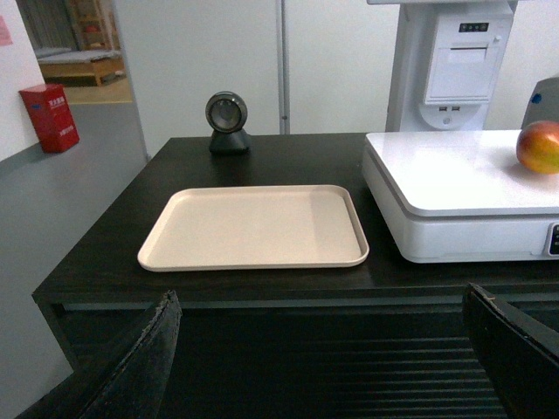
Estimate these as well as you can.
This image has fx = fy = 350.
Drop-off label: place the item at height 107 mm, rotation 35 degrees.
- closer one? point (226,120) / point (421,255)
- point (421,255)
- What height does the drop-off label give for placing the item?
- The label gives a height of 107 mm.
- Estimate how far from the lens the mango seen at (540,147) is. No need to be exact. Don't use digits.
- forty-two centimetres
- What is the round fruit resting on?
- The round fruit is resting on the flat white top of the boxy unit on the right.
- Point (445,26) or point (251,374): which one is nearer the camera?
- point (251,374)
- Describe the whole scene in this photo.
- A dark table holds a shallow empty tray, a small round device on a stand and a boxy unit with a piece of fruit on top. Behind it are pale panels and a machine with a slot, and a box stands on the floor to the left. Two dark gripper fingers reach in from the bottom of the view.
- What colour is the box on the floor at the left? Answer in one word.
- Red
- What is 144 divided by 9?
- 144 divided by 9 is 16.
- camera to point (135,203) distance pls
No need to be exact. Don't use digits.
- sixty-one centimetres
